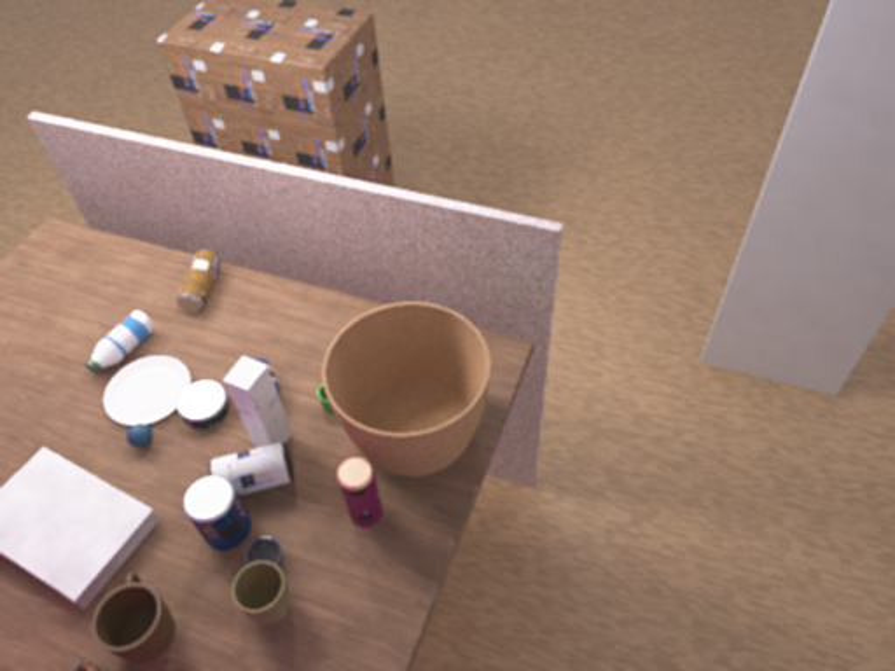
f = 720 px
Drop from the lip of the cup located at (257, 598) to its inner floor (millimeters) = 71
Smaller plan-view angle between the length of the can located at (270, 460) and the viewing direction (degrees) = 77
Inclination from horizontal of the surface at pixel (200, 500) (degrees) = 0
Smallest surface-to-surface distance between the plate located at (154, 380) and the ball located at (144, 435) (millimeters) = 12
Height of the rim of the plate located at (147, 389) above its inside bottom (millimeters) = 8
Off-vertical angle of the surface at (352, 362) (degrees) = 9
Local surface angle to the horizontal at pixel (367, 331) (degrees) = 85
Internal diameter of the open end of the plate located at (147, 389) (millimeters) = 148
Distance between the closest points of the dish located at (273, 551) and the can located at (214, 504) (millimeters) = 19
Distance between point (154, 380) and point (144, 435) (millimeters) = 148
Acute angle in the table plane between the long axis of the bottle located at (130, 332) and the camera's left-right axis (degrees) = 59
